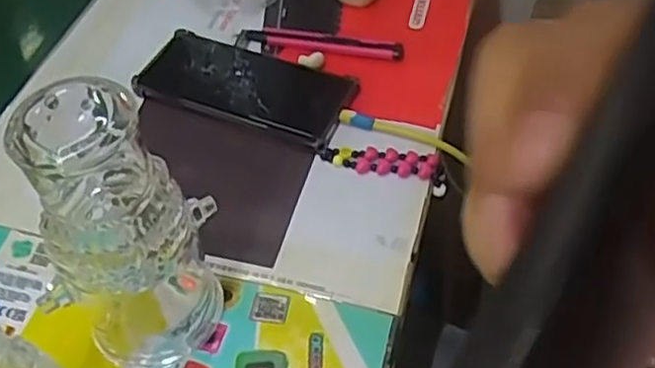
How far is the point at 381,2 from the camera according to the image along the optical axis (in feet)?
2.055

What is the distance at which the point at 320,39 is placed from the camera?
578 mm

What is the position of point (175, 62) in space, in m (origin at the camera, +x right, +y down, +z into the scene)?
(-0.124, -0.099, 0.564)

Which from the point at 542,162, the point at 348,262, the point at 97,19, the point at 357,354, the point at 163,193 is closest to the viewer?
the point at 542,162

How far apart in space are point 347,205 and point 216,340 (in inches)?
5.03

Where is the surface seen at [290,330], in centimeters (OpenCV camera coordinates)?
(-2.2, 8.9, 42.1)

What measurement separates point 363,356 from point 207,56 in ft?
0.939

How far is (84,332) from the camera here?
1.332 ft

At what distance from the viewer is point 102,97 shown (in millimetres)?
302

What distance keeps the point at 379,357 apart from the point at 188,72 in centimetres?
28.4

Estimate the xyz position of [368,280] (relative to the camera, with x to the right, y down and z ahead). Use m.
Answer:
(0.026, 0.061, 0.440)

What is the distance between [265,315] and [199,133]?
0.177 m

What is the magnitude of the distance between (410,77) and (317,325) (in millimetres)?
246

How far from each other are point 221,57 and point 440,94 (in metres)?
0.182

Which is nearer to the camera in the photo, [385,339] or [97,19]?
[385,339]

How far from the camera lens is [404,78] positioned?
1.890 ft

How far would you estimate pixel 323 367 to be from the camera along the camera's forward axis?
403 millimetres

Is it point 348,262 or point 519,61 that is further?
point 348,262

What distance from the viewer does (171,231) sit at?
0.346m

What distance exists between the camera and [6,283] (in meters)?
0.445

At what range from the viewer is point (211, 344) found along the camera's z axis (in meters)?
0.413

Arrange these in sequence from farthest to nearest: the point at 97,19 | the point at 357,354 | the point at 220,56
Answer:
the point at 97,19 > the point at 220,56 > the point at 357,354

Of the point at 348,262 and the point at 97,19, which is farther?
the point at 97,19
